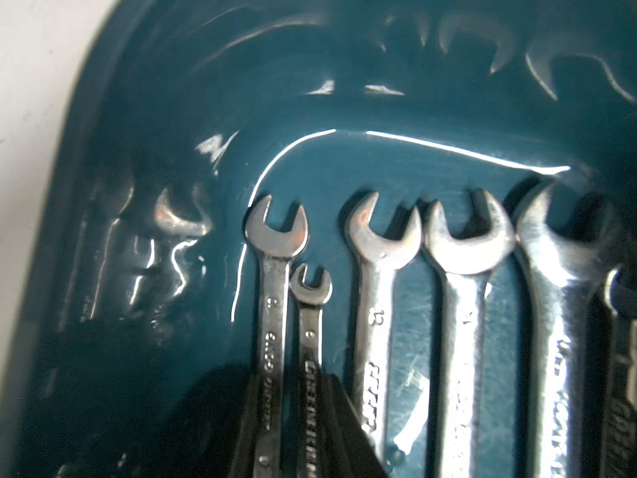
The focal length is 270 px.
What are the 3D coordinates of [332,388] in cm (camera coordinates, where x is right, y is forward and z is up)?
(0.4, 8.6, -4.4)

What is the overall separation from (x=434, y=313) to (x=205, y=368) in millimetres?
84

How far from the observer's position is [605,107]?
3.43 inches

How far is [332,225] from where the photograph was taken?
9.9cm

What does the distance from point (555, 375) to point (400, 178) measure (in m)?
0.08

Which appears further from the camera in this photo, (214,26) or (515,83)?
(515,83)

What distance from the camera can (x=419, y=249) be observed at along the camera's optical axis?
0.10m

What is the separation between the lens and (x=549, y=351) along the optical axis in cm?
9.9

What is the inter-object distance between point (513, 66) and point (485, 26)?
1.7cm

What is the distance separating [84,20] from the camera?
10.7 cm

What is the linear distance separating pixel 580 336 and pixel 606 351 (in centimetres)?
1.1

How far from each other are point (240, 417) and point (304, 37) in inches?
3.83

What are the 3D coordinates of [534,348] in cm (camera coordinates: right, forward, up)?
(7.4, 10.1, -3.5)

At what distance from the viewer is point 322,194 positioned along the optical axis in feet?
0.33

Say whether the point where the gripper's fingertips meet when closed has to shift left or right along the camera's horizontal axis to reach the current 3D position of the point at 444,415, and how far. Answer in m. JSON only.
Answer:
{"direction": "right", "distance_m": 0.052}

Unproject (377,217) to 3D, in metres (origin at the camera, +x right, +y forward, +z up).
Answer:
(0.021, 0.100, 0.007)

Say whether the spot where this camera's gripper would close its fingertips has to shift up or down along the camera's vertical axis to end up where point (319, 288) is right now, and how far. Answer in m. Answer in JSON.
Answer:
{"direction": "up", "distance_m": 0.033}

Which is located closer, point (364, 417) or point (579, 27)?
point (579, 27)

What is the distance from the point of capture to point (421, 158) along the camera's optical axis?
0.10 metres

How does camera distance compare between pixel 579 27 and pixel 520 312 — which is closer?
pixel 579 27

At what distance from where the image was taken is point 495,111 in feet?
0.31

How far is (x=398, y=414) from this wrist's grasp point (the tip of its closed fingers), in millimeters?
39

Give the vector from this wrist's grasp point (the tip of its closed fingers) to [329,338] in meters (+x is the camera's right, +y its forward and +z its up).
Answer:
(0.013, 0.003, 0.015)

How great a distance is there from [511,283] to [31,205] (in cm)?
18.9

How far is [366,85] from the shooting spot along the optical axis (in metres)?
0.09
